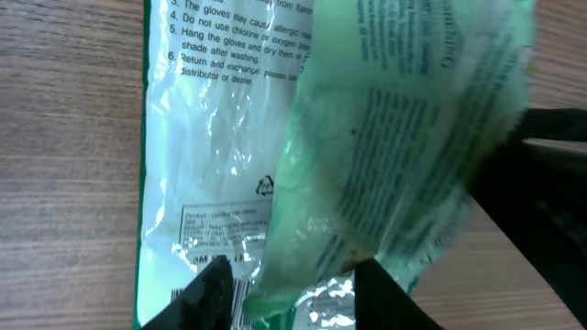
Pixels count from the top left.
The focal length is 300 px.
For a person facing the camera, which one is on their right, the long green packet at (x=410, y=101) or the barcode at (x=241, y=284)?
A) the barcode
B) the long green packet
A
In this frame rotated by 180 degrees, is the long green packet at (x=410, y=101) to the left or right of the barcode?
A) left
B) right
A
